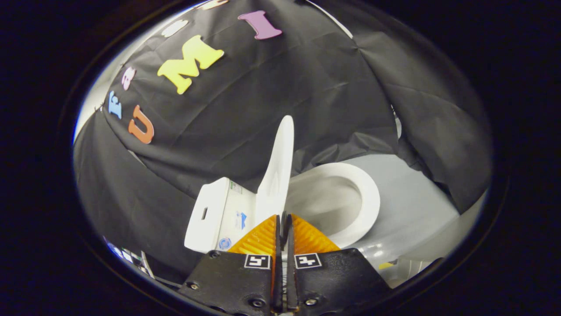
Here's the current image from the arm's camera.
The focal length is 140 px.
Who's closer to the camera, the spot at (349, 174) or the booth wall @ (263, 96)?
The spot at (349, 174) is closest.

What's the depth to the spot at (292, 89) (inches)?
Approximately 29.3 in.

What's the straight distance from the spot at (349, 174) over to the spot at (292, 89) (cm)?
Straight line: 63.6 cm.

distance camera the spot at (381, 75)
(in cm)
42.4 cm, roughly.

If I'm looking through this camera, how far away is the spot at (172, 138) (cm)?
It's about 83.0 cm away.

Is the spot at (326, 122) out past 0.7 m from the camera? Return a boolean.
True

